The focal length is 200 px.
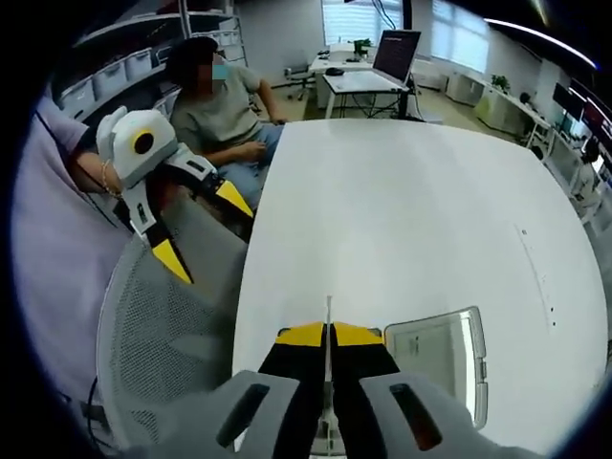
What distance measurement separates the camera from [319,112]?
2.433 meters

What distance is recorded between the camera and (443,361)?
0.158 m

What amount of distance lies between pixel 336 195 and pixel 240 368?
338mm

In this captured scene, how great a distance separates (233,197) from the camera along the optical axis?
0.187 metres

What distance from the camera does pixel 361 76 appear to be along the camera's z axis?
2.110 feet

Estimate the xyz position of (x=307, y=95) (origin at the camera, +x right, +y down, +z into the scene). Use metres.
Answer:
(-0.249, -2.501, 3.027)

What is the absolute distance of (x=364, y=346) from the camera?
0.081 meters

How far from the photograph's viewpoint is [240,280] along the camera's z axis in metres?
0.314

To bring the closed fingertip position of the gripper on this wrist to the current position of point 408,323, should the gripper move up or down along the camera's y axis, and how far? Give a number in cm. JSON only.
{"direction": "down", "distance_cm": 4.7}

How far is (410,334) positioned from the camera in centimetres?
19.0

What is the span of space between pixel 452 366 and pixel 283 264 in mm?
275

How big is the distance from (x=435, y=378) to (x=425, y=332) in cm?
5.9

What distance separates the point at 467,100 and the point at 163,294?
196.96 inches

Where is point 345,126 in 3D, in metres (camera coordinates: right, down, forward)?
(0.076, -0.329, 0.559)

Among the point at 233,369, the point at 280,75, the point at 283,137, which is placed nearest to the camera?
the point at 233,369

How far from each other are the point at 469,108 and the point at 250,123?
447.2 cm

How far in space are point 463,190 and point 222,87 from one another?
981mm

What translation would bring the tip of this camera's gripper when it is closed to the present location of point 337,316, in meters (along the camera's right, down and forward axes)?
(0.010, 0.056, 0.127)

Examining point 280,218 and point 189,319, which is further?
point 280,218

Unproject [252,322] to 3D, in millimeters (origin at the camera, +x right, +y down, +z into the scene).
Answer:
(-97, 127, 254)

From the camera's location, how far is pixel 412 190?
379 millimetres

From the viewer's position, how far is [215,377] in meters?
0.222

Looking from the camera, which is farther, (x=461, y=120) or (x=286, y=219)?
(x=461, y=120)

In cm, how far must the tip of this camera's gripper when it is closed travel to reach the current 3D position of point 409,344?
12.4

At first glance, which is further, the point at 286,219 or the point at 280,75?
the point at 280,75

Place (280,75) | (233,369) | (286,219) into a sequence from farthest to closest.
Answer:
(280,75) > (286,219) > (233,369)

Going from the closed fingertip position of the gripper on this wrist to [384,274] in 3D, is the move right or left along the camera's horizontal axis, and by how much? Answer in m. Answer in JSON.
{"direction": "right", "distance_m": 0.083}
